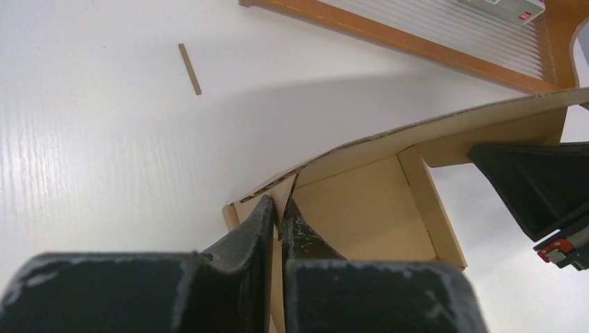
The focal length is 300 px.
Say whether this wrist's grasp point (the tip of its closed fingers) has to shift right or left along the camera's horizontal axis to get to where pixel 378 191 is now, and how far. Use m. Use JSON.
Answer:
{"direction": "right", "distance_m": 0.090}

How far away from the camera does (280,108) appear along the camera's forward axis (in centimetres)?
28.9

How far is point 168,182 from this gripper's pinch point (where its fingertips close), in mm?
130

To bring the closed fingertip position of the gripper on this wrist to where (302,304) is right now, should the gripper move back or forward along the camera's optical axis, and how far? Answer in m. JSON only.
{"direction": "back", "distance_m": 0.118}

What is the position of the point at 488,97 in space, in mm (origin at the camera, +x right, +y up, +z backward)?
(268, 98, -408)

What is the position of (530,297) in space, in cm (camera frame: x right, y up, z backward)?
(28.5, -15.6, -35.7)

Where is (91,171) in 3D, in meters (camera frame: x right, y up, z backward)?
(-0.151, -0.002, -0.221)

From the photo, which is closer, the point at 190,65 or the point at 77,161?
the point at 77,161

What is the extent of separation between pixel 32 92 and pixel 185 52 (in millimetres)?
117

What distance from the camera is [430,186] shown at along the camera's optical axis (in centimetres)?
29.2

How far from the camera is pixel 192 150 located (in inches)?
9.89

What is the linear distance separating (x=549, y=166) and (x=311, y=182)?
17.2 cm

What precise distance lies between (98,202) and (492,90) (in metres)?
0.48

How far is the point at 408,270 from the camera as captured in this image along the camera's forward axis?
1.32 inches

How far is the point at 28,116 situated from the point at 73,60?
53 mm

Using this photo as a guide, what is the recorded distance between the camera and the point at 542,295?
14.41 inches

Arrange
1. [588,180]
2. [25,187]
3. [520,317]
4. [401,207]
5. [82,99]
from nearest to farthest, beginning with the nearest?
[588,180] → [25,187] → [82,99] → [401,207] → [520,317]

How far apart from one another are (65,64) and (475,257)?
43.9 cm

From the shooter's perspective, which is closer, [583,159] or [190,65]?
[583,159]

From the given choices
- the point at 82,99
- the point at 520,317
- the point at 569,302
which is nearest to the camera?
the point at 82,99

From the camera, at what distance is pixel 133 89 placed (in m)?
0.24

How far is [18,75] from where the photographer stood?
8.55 inches

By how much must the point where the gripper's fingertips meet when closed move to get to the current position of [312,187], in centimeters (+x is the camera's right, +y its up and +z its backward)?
(2.4, 0.0, -12.8)

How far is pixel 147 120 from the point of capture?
0.798ft

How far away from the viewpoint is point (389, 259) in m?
0.29

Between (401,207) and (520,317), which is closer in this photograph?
(401,207)

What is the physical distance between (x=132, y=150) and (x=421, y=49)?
32.5 centimetres
